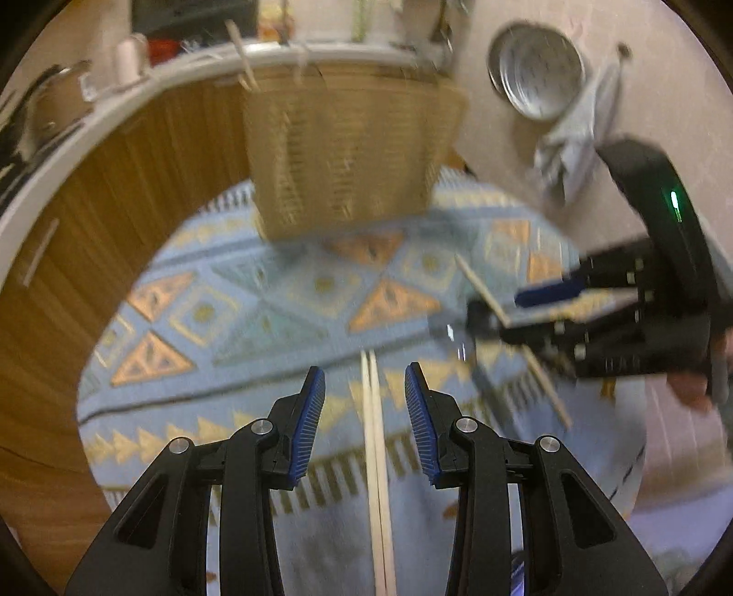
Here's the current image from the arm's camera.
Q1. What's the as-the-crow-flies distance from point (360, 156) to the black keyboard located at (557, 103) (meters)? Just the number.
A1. can't see any black keyboard

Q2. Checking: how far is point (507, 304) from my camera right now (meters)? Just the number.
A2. 0.249

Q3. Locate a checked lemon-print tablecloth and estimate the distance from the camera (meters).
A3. no checked lemon-print tablecloth visible

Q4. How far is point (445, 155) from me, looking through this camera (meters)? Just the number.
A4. 0.238

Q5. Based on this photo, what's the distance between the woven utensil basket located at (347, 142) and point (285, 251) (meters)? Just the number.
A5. 0.110

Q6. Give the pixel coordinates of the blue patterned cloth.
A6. (257, 312)

